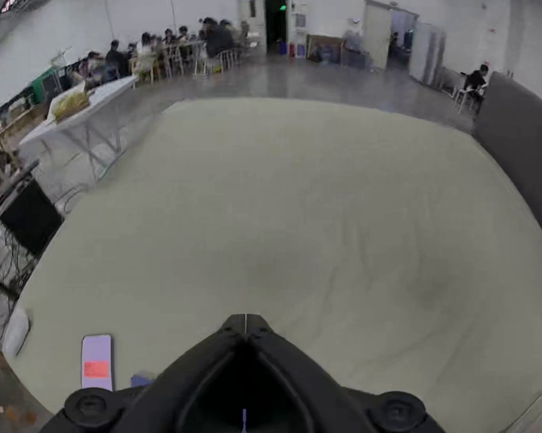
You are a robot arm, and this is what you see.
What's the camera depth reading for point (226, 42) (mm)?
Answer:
Around 3523 millimeters.
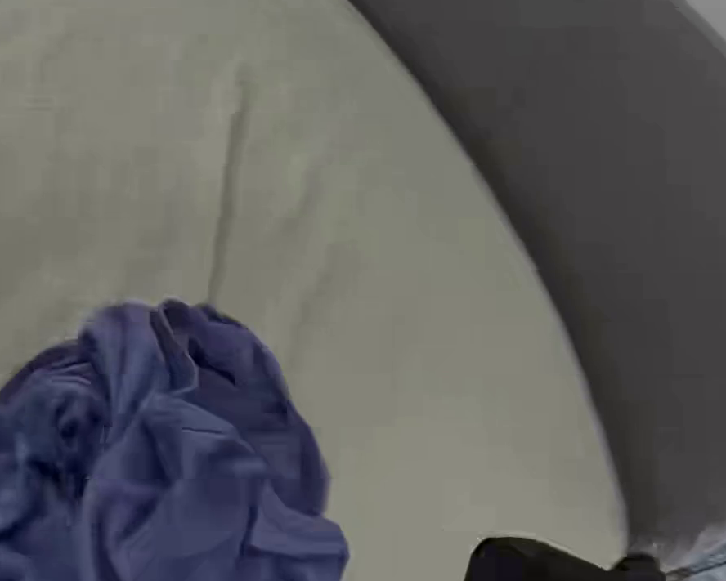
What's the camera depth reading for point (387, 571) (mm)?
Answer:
Around 301 millimeters.
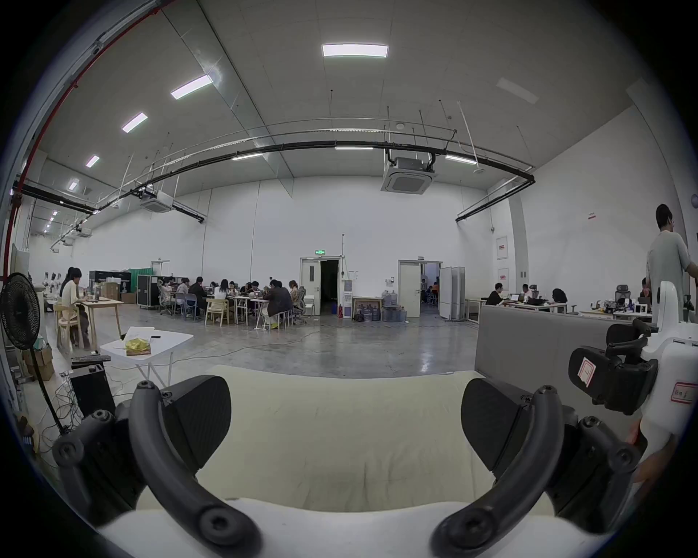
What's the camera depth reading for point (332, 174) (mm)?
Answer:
Around 7344 millimeters.
